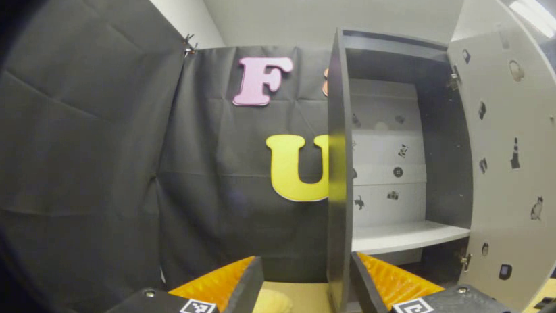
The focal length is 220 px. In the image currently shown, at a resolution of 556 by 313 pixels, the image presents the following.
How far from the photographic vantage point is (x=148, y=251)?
714mm

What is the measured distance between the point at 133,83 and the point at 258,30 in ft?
7.722

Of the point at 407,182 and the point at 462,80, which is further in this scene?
the point at 407,182

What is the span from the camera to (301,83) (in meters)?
1.027

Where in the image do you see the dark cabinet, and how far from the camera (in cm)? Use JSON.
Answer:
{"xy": [342, 173], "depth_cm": 47.8}

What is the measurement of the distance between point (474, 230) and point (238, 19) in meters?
3.092

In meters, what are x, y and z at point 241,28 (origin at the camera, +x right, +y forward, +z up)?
(-0.556, 2.418, 1.934)

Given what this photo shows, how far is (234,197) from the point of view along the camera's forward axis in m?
0.862

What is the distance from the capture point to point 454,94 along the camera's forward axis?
46.4cm

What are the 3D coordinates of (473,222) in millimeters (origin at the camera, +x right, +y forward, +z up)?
(500, 362, -209)

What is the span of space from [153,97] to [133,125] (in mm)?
204

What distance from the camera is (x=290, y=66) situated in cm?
106.2

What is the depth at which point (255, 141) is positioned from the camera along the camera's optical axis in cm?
92.0

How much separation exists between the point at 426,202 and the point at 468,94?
46.6cm

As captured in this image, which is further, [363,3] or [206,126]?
[363,3]

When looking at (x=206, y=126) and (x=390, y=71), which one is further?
(x=206, y=126)

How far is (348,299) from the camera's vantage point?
17.87 inches

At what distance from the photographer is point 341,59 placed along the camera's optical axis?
1.579 feet
